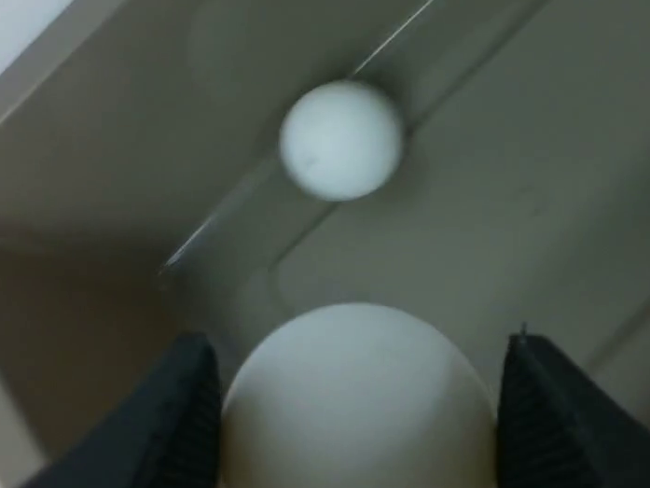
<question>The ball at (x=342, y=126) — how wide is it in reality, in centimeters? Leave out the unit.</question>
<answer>4.2</answer>
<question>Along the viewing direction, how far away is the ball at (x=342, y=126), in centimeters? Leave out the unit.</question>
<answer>27.4</answer>
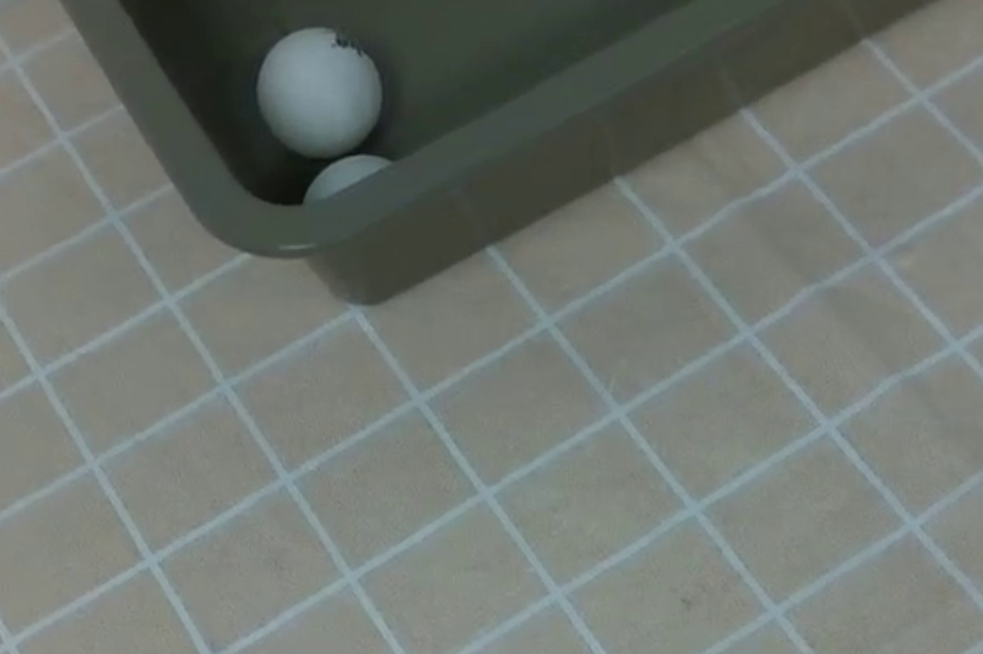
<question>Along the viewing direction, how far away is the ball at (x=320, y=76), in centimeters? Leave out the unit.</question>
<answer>50.0</answer>
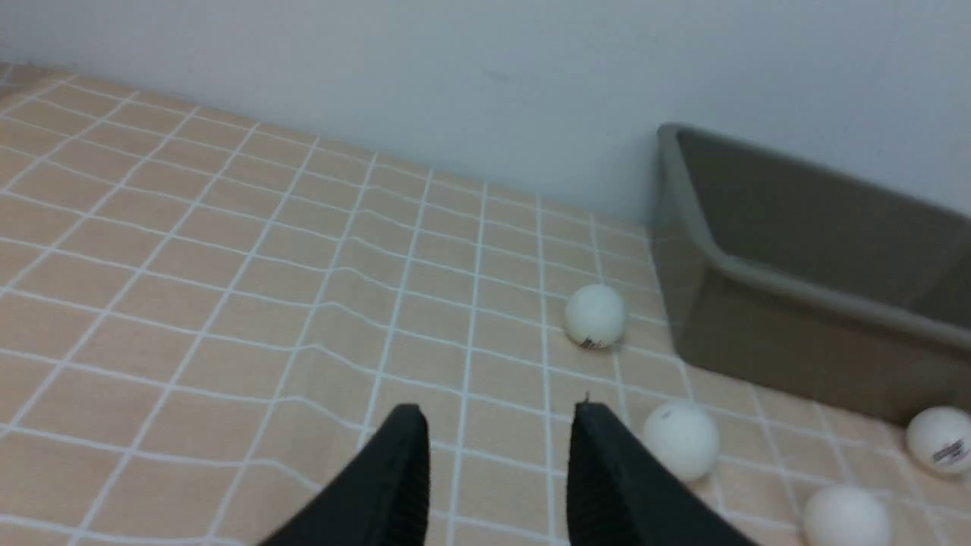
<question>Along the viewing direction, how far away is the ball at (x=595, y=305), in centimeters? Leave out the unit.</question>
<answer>42.4</answer>
